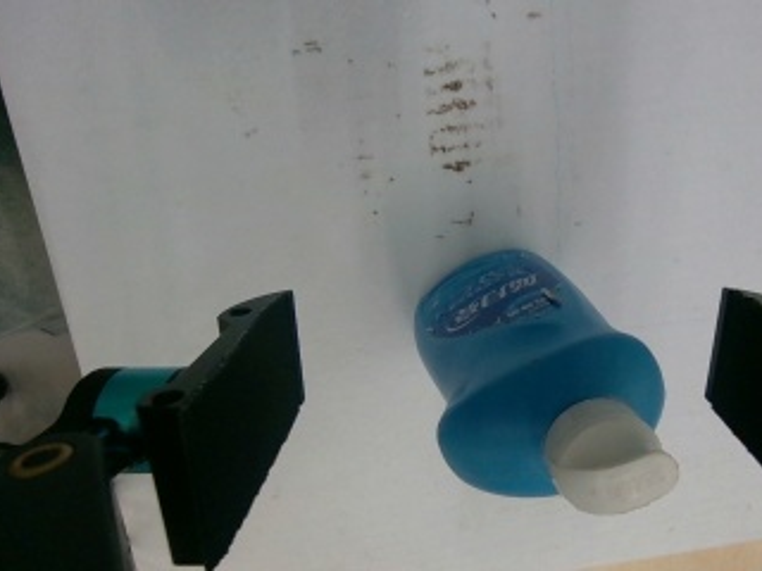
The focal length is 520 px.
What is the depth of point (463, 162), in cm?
31.0
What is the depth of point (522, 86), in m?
0.303
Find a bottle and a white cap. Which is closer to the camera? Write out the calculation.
Bottle: pixel (548, 384), depth ≈ 16.7 cm
White cap: pixel (613, 469), depth ≈ 14.0 cm
Depths: 14.0 < 16.7
Closer: white cap
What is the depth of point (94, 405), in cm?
7.2
